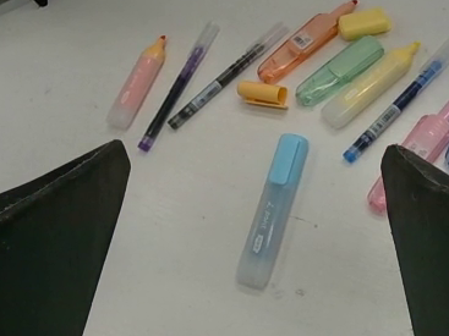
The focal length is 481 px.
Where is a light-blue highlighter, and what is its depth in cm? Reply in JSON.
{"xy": [272, 210], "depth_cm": 36.0}
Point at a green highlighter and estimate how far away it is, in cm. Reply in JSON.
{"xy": [338, 71], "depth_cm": 40.6}
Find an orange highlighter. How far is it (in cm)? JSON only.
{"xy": [305, 45], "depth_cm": 42.6}
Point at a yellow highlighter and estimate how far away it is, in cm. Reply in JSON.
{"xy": [371, 86], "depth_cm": 39.1}
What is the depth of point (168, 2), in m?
0.514
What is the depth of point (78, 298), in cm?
11.4
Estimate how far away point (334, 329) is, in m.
0.319
